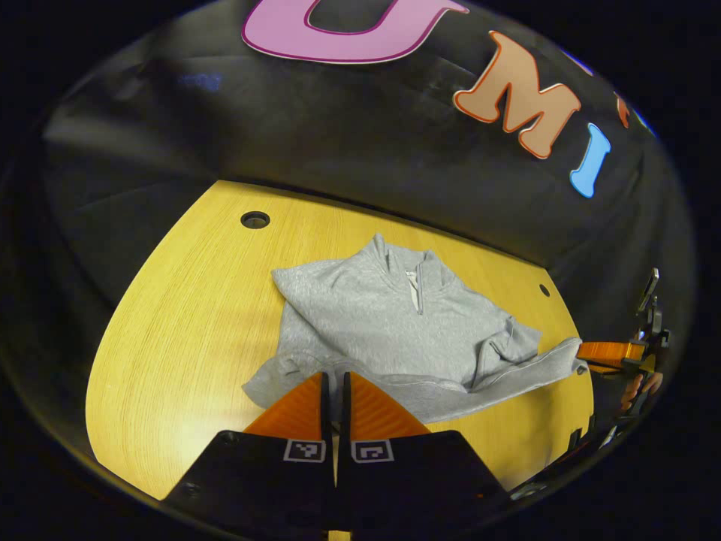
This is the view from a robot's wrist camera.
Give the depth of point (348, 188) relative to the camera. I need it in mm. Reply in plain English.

Point (348, 188) is at a depth of 418 mm.

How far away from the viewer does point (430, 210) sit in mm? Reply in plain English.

The range from the camera to point (430, 210) is 471 mm.

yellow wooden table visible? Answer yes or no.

Yes.

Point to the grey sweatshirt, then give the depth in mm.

(384, 315), 324 mm

